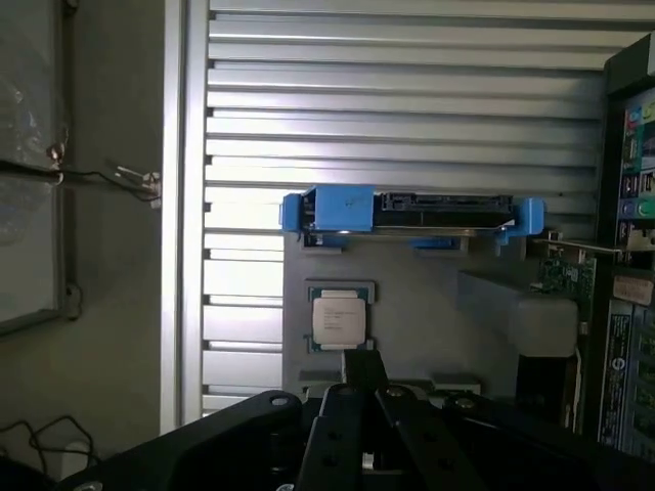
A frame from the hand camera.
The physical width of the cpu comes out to 4.3 centimetres.
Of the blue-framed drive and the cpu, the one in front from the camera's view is the blue-framed drive.
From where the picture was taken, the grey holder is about 33.5 centimetres away.
